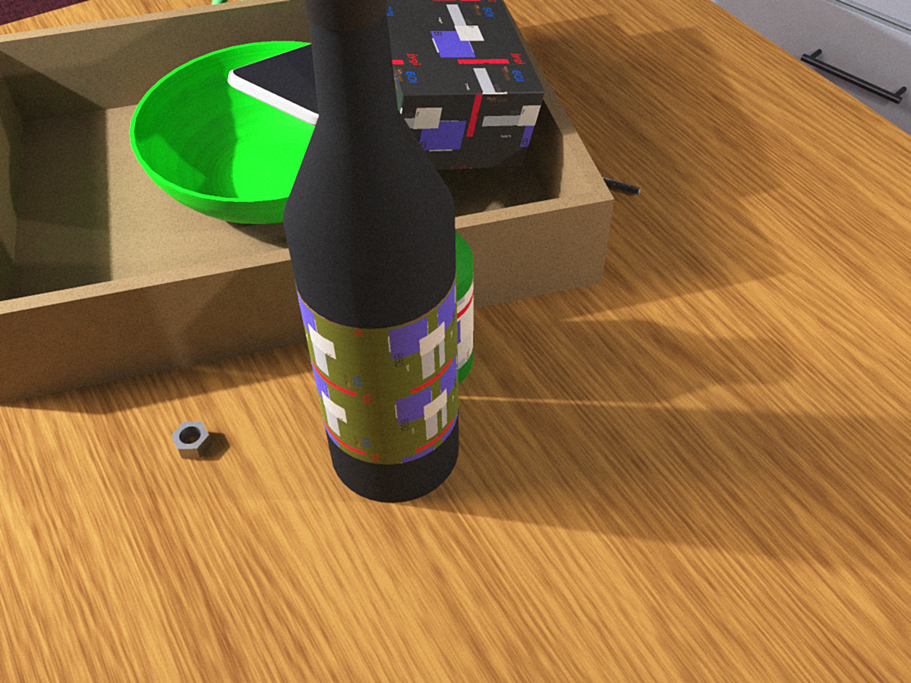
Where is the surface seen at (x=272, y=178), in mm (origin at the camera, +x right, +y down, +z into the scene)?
(-137, -122, 710)

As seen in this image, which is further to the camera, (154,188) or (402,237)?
(154,188)

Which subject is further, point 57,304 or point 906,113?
point 906,113

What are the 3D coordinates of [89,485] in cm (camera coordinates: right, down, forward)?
(-21.1, 8.3, 54.6)

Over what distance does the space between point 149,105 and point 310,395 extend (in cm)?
26.7

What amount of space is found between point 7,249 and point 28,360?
12.7 cm

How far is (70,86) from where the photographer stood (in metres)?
0.75

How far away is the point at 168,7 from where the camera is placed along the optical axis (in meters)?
0.88

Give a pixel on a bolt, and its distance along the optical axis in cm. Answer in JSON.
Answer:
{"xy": [622, 186], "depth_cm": 70.1}

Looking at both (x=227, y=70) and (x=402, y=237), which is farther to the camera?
(x=227, y=70)

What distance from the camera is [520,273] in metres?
0.62

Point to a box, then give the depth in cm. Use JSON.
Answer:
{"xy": [463, 81], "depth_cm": 60.2}

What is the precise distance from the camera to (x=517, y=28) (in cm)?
71.6

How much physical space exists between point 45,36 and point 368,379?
1.494 feet

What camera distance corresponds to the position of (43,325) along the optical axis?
0.55 meters

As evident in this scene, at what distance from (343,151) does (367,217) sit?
2.8 cm

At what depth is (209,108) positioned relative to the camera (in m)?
0.73

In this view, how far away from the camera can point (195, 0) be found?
2.922 feet

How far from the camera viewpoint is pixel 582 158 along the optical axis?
61.4cm
